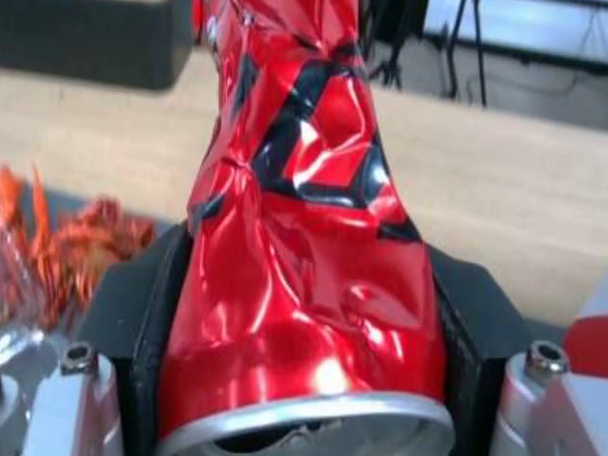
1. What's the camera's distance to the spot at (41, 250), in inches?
9.4 inches
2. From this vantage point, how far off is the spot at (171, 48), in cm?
38.0 centimetres
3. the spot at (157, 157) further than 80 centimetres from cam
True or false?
false
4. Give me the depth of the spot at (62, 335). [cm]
22.4 centimetres
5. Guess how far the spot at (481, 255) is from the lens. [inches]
11.6 inches
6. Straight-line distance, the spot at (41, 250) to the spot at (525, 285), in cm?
27.4 centimetres
